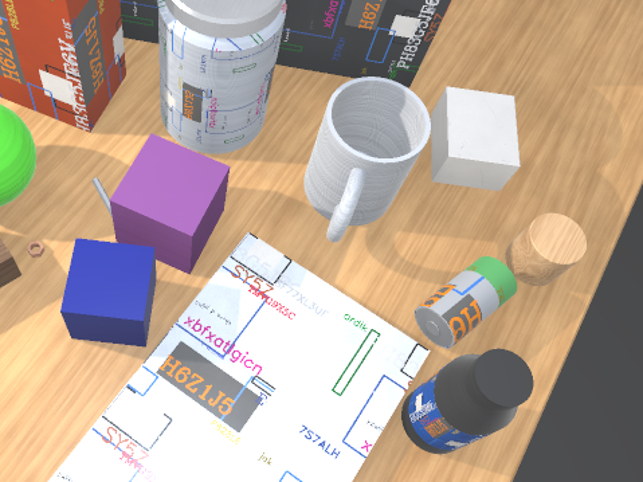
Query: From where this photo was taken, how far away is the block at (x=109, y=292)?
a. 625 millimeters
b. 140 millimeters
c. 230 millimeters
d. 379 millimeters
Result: d
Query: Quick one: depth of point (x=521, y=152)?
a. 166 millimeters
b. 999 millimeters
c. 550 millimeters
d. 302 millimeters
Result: c
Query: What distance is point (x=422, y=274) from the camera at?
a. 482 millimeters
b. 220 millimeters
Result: a
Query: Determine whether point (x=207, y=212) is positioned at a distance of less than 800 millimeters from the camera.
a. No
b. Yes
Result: b
